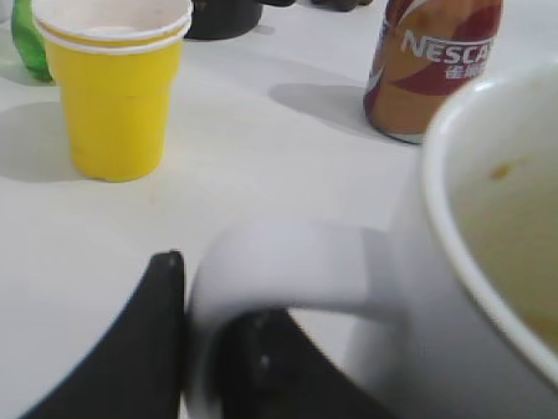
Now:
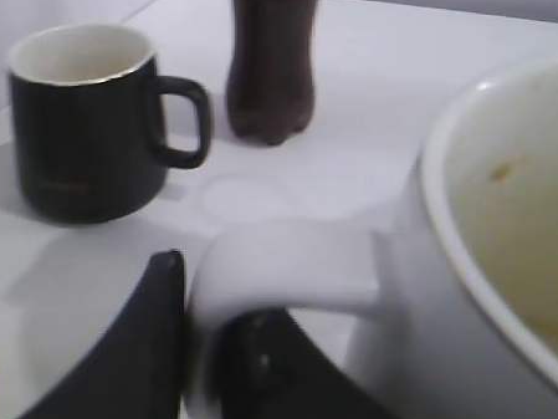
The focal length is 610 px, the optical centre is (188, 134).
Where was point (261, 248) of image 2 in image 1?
moved
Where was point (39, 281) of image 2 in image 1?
hidden
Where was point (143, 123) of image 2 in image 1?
out of view
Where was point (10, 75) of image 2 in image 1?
out of view
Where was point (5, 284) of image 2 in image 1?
hidden
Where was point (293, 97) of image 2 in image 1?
out of view
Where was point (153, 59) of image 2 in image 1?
out of view
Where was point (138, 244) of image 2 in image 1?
[238, 55]
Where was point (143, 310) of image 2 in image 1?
on the gripper
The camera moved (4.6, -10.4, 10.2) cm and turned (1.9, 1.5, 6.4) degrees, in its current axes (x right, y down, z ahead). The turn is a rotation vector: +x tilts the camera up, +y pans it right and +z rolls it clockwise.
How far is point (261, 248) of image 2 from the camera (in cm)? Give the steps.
Same point in image 1: it moved, so can't triangulate
Depth by eye ≈ 9.1 cm
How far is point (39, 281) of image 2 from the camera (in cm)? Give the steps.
Same point in image 1: hidden, so can't triangulate
Depth by eye ≈ 30.9 cm
